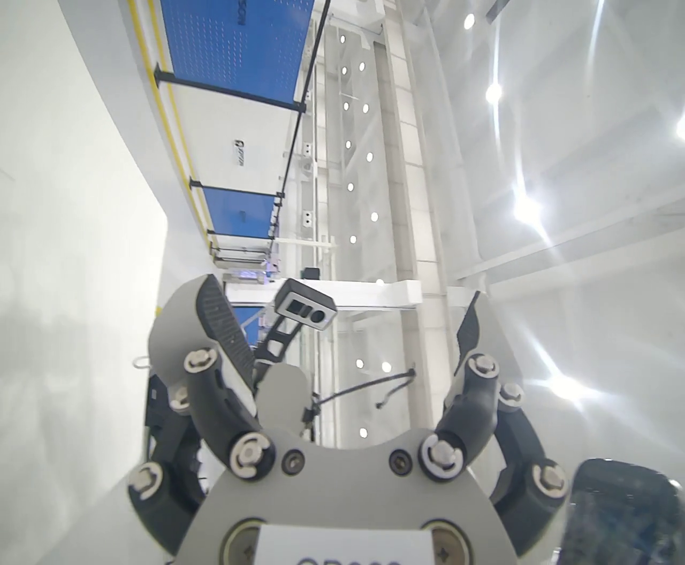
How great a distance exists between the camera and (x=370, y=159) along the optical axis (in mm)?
5799

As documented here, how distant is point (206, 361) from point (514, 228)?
4.524 metres

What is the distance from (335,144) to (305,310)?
22.083ft

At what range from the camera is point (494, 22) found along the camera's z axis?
366.7cm

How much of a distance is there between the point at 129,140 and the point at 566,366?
4873mm

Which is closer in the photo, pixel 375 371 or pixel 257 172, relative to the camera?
pixel 257 172

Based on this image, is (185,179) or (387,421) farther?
(387,421)

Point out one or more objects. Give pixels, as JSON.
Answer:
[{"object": "zip tie", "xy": [369, 384]}]

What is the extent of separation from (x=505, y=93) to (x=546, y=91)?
61.9cm

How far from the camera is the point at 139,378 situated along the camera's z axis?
526 millimetres

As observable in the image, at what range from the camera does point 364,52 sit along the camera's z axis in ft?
17.798

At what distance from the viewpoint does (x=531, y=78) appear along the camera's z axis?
335.7 centimetres

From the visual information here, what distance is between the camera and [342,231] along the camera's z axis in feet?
20.573

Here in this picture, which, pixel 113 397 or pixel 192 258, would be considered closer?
pixel 113 397

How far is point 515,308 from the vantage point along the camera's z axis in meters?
3.626

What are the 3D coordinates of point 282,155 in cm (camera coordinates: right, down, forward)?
(-71.0, -136.8, 272.0)

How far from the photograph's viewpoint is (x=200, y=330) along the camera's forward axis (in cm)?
7.8

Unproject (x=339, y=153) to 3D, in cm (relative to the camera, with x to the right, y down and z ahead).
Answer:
(-22.6, -314.1, 617.2)
